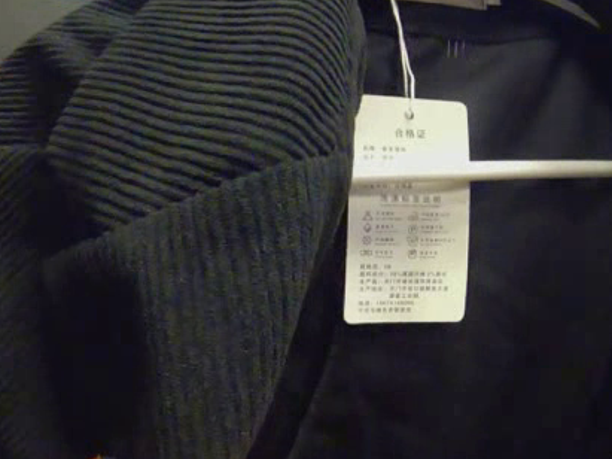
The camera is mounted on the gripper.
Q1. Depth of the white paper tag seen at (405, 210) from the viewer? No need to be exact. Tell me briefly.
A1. 0.18 metres, roughly.

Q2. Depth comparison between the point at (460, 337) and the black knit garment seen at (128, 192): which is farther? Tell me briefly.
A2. Farther: the point at (460, 337)

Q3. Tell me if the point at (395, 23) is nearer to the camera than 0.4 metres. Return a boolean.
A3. true

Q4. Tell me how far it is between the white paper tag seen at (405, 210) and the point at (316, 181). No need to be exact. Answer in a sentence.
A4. It comes to 0.07 metres.

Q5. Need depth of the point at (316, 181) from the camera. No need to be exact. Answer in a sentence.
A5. I'd say 0.12 metres.

